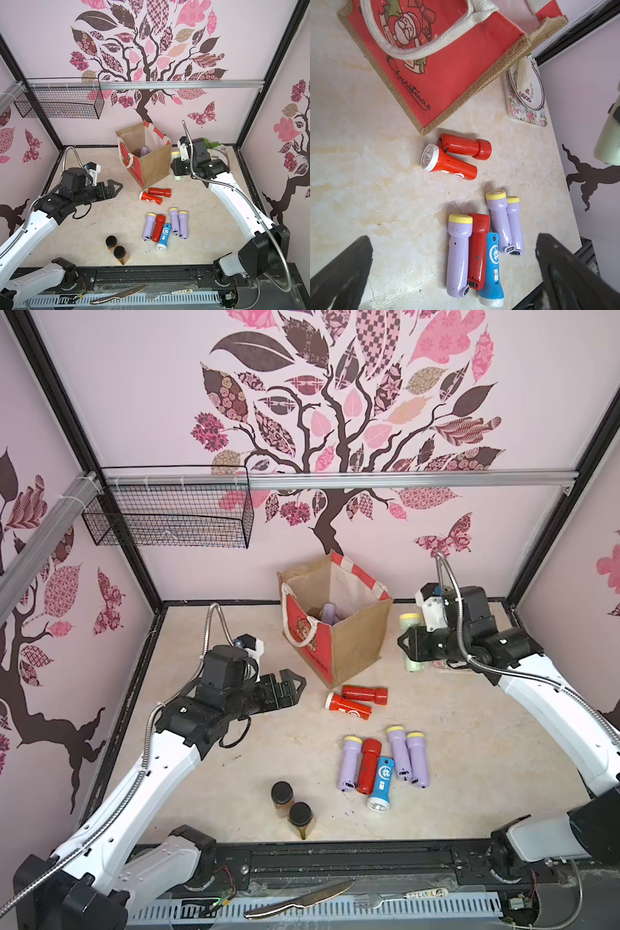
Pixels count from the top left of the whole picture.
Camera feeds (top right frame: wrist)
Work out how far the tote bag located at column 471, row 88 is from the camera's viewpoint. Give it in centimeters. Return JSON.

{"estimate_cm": 22.8}

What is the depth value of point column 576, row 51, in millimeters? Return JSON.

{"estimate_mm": 736}

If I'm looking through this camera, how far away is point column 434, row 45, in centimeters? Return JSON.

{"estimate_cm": 18.8}

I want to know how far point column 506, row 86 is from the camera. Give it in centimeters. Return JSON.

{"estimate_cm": 56.2}

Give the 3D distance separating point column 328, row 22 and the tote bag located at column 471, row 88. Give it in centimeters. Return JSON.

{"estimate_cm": 27.4}

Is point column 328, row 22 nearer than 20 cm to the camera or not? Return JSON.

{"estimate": false}

